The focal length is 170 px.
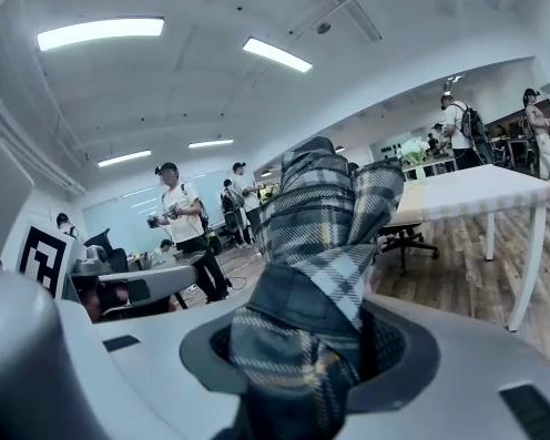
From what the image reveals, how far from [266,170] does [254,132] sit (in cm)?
139.8

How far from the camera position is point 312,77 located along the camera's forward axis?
3.24m

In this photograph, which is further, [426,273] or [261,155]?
[261,155]

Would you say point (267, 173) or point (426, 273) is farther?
point (267, 173)

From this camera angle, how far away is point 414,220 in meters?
0.55

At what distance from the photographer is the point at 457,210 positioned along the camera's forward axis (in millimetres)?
406

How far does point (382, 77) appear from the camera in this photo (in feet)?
7.23

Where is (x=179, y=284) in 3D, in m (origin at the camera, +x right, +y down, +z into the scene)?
(-0.106, 0.070, 0.173)

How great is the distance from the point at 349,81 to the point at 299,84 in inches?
54.95

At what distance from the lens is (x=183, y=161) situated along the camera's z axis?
468.0cm

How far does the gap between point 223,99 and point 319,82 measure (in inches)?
98.77

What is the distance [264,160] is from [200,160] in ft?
6.84

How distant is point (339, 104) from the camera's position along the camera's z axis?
309.9cm

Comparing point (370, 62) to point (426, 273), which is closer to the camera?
point (426, 273)

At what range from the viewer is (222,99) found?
12.391 feet

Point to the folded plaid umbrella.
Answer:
[322, 220]

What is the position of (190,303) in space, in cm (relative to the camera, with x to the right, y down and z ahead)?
(-122.6, 117.4, 222.4)

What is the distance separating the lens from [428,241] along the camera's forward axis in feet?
4.69
